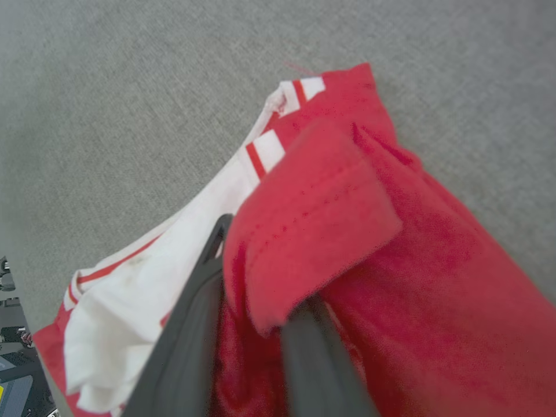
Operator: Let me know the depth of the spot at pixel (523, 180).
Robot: around 104 mm
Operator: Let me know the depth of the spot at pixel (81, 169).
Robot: around 151 mm
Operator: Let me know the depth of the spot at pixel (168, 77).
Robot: around 144 mm
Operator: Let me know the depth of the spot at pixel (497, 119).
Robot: around 110 mm
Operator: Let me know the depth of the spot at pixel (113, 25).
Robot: around 162 mm
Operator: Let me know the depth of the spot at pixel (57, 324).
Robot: around 131 mm
